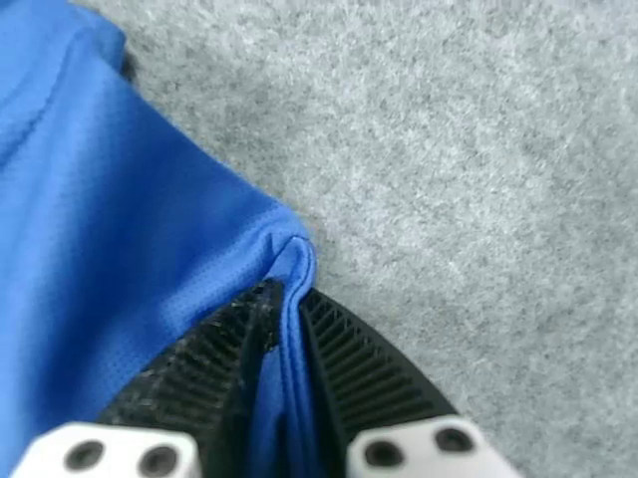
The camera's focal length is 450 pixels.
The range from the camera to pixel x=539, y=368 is 14.5cm.
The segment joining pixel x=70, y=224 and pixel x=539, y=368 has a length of 14.3cm.
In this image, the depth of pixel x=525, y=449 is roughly 14.8cm.
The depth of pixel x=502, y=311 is 14.3cm.
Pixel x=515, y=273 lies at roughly 14.2cm from the camera.
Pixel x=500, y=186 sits 14.1cm from the camera.
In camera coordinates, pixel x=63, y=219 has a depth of 11.0cm.
